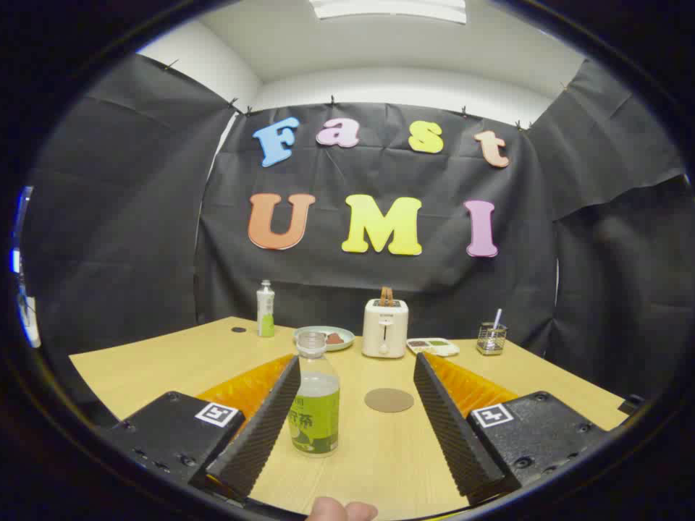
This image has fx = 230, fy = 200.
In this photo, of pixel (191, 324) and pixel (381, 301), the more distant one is pixel (191, 324).
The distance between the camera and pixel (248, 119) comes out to 1064 mm.
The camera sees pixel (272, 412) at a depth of 82 mm.
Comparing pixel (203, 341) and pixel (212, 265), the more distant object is pixel (212, 265).
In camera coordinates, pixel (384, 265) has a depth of 947 mm.
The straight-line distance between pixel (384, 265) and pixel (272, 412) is 886 mm.
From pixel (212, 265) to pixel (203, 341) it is 499 mm.
